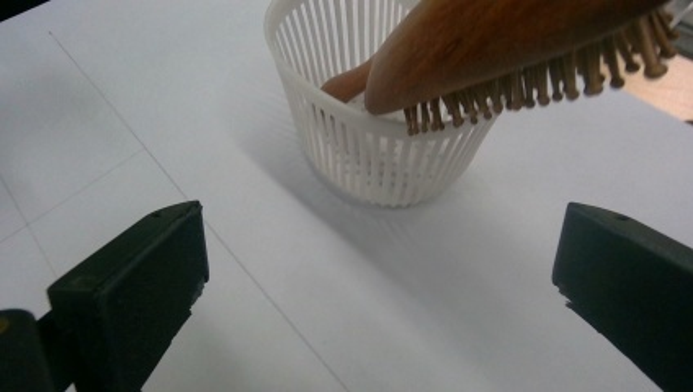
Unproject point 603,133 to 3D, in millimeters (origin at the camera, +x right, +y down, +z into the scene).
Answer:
(190, -46, 259)

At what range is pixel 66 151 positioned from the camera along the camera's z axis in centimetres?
27.6

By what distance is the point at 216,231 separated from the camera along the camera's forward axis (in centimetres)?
23.8

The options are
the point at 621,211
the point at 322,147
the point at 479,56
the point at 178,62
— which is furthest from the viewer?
the point at 178,62

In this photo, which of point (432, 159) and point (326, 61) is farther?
point (326, 61)

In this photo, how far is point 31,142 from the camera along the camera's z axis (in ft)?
0.923

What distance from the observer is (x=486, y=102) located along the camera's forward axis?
0.112m

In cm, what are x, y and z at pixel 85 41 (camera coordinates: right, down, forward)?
(-24.9, -14.8, 33.7)

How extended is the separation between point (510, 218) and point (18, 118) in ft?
1.291

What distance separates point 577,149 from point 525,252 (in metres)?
0.094

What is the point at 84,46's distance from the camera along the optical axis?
334 mm

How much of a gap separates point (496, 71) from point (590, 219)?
1.72 inches

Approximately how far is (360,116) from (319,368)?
137 mm

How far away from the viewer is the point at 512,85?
0.325 feet

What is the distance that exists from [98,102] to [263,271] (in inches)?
8.56

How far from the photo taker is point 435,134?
0.516 ft

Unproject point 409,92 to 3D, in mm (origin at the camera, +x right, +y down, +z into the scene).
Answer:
(22, -36, 125)

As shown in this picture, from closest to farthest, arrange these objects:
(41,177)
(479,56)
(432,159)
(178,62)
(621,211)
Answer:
(479,56), (432,159), (621,211), (41,177), (178,62)

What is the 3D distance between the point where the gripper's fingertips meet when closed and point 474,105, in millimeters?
48

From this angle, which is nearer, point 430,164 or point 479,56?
point 479,56

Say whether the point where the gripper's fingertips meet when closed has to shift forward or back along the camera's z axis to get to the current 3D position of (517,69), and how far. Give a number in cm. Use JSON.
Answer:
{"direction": "back", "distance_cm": 2.3}

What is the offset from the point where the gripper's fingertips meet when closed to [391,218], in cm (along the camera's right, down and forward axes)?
(2.1, 0.8, 12.3)

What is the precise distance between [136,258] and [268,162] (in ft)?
0.661

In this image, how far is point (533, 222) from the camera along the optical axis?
229mm

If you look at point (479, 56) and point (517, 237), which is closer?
point (479, 56)

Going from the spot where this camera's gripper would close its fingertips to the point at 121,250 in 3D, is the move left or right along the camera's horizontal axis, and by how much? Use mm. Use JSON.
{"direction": "left", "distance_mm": 51}

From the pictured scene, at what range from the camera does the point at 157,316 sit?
70 millimetres
